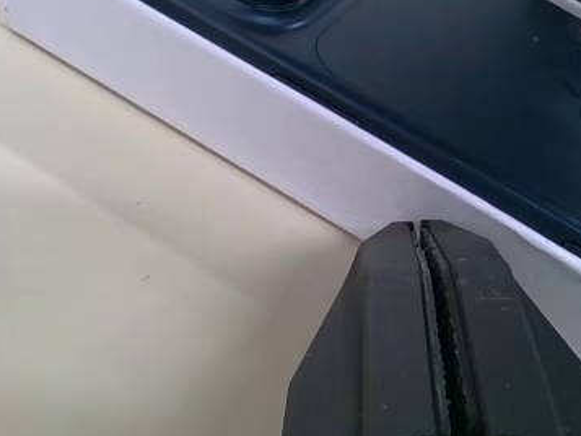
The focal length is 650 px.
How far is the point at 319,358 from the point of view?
0.069 m

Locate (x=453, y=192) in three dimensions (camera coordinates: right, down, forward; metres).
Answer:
(0.024, -0.004, 0.091)

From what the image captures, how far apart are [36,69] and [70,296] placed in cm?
4.8

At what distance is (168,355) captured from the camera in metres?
0.092

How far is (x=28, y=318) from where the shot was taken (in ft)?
0.300

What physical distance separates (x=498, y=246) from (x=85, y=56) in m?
0.075

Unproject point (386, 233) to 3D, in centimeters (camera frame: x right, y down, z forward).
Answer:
(1.3, 0.2, 8.8)

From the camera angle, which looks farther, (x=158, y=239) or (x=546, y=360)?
(x=158, y=239)

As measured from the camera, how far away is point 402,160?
0.092 m

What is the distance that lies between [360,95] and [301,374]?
4.8 centimetres

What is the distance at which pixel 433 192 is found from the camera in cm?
9.2

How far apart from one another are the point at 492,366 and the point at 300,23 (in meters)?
0.068

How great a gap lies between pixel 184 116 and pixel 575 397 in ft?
0.247

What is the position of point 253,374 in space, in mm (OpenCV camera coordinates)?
(-5, 22, 94)

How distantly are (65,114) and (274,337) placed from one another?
0.178 ft

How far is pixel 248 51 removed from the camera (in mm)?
100

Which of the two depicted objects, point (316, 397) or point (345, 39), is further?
point (345, 39)

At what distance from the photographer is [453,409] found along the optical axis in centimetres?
6.0

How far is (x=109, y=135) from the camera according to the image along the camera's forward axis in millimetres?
115

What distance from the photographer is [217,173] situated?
0.377ft

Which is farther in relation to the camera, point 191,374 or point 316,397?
point 191,374
